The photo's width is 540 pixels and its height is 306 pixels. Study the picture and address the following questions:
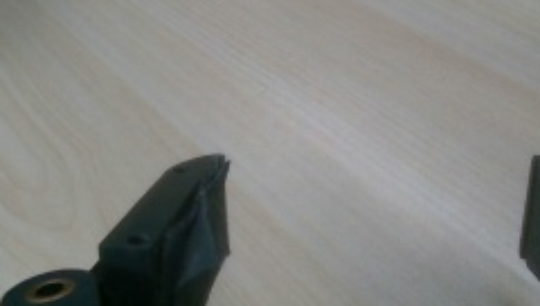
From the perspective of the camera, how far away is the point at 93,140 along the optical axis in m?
0.187

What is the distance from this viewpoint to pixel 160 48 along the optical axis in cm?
20.2

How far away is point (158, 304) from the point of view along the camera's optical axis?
0.068 metres

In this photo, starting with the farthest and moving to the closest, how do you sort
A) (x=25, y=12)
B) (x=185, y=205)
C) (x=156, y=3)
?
(x=25, y=12) → (x=156, y=3) → (x=185, y=205)

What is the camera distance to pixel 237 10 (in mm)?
200

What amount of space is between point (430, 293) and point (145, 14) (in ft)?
0.536

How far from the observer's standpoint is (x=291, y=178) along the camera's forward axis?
153 millimetres

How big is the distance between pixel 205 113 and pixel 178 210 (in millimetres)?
103

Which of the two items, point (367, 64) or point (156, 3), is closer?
point (367, 64)

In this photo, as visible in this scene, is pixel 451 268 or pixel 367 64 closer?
pixel 451 268

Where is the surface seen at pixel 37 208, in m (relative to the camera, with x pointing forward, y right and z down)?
(0.179, -0.079, 0.019)

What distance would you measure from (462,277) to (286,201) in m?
0.055

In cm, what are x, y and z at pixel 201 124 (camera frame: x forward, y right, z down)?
(17.5, -2.3, -1.0)

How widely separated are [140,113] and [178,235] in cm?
12.1

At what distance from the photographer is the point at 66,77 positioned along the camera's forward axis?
0.210 meters

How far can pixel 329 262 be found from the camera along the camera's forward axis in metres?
0.136

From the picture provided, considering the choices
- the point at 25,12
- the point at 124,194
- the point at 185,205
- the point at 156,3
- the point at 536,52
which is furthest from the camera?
the point at 25,12

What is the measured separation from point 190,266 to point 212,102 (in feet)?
0.351

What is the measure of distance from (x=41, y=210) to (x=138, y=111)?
4.7 centimetres

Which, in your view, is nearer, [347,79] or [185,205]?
[185,205]

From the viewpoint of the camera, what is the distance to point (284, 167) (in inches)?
6.13

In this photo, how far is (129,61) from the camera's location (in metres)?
0.204

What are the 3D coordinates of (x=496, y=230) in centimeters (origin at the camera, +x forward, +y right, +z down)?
(12.5, 6.1, 2.1)
